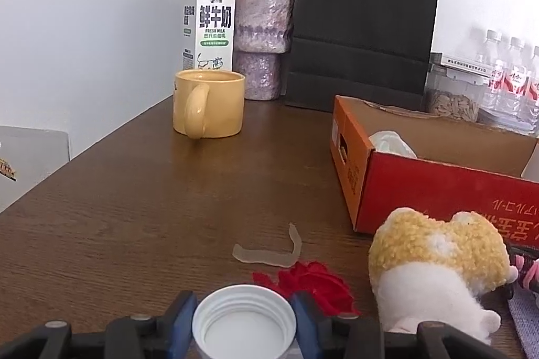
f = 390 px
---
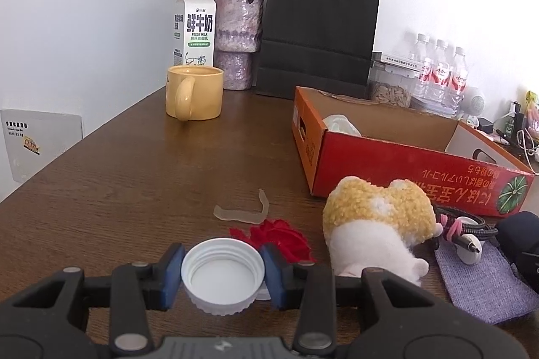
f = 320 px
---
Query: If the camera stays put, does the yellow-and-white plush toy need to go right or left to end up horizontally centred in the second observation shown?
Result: Left.
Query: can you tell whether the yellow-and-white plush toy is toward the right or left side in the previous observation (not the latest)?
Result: Right.
